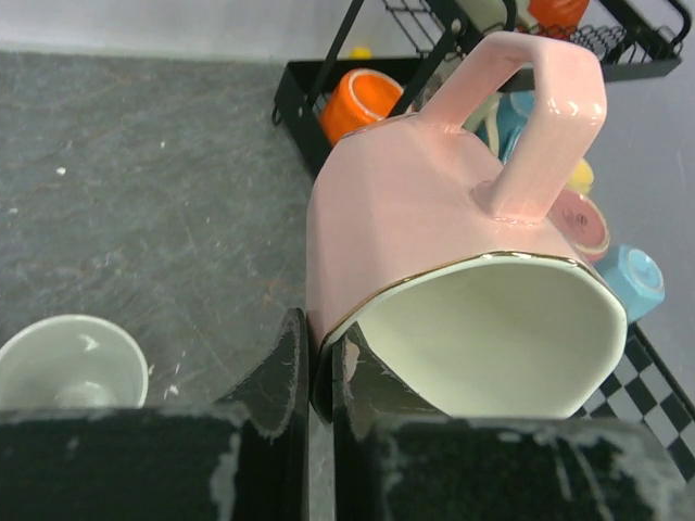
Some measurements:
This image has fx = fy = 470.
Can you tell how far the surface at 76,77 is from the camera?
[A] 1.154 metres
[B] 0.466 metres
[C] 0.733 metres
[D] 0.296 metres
B

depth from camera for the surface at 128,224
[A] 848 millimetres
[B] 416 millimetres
B

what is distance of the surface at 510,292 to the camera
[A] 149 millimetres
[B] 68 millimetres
A

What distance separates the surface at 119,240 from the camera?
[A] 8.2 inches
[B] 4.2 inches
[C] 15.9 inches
C

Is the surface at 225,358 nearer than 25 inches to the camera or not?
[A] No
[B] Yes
B

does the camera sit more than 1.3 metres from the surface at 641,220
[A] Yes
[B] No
B

